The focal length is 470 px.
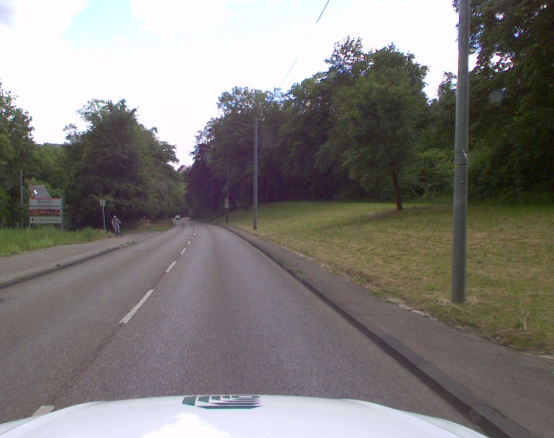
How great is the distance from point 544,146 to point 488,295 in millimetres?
25982

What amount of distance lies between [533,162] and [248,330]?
3281 cm

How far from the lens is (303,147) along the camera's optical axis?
221 ft

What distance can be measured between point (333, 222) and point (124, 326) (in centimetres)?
2380

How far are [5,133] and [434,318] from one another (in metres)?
62.1

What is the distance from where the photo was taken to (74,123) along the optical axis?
6477 centimetres

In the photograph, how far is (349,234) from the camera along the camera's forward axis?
2116 cm

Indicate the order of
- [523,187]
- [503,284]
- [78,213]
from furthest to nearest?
[78,213], [523,187], [503,284]

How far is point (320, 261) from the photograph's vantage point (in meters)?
14.3

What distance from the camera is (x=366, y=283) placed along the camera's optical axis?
9919 millimetres

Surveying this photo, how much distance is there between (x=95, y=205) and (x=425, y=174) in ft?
98.1

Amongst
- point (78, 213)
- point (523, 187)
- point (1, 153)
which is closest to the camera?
point (523, 187)

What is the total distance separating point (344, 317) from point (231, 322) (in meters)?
1.67

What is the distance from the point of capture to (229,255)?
17.8 meters

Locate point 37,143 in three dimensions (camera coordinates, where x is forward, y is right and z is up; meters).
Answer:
(57.72, -31.33, 9.62)

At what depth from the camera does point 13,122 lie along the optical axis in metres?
56.2

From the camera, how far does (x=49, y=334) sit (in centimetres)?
585

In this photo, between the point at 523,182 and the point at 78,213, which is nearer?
the point at 523,182

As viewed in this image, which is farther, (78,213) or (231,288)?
(78,213)

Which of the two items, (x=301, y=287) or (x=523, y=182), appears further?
(x=523, y=182)

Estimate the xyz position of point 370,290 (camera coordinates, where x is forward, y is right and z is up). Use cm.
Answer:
(902, 162, -129)

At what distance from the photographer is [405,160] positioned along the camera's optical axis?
3022cm

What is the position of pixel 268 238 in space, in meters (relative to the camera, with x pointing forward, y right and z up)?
(27.56, -0.73, -1.07)
